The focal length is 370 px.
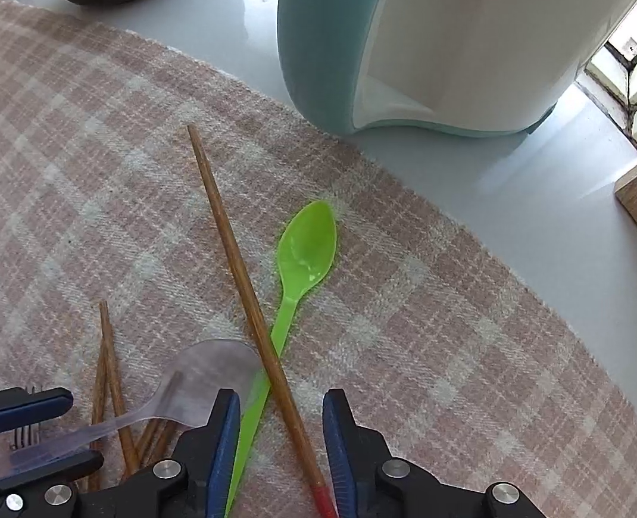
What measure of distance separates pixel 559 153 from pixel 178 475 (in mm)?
260

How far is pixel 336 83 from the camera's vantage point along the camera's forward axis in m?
0.116

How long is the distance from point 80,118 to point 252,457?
0.219 m

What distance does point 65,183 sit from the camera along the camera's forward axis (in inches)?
6.74

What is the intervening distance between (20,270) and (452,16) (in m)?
0.241

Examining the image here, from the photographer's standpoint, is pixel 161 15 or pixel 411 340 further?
pixel 161 15

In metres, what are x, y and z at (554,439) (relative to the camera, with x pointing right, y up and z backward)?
(0.132, -0.091, -0.151)

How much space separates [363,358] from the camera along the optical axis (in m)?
0.157

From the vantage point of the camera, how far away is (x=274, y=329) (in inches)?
5.99

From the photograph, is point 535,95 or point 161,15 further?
point 161,15

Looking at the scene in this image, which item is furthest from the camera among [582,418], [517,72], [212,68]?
[212,68]

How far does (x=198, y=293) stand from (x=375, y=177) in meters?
0.102

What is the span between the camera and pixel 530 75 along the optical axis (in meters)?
0.131

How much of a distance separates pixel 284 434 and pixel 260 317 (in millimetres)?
53

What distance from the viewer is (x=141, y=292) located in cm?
15.9

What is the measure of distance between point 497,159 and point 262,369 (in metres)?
0.171

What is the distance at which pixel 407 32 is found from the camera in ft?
0.377

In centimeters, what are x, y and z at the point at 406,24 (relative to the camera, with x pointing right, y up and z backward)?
(3.3, 8.5, -11.0)

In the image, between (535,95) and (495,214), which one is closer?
(535,95)

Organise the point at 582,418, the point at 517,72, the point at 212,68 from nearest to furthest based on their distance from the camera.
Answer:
1. the point at 517,72
2. the point at 582,418
3. the point at 212,68

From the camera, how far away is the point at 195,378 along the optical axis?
0.151 metres

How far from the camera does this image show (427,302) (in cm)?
16.4

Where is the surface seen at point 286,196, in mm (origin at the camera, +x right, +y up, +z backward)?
(-15, 30, -173)
